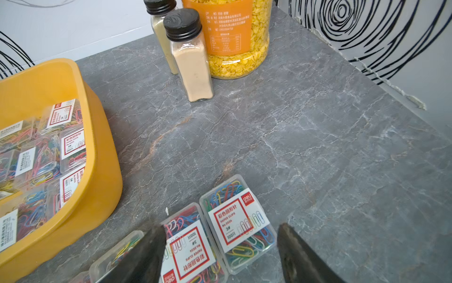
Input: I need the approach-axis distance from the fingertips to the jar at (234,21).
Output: Approx. 0.176m.
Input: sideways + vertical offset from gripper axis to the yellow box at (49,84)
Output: Left 0.267m / up 0.052m.
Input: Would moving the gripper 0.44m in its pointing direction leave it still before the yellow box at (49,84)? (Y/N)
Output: N.
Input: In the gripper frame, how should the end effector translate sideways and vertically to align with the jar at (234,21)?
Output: Right 0.014m / up 0.124m.
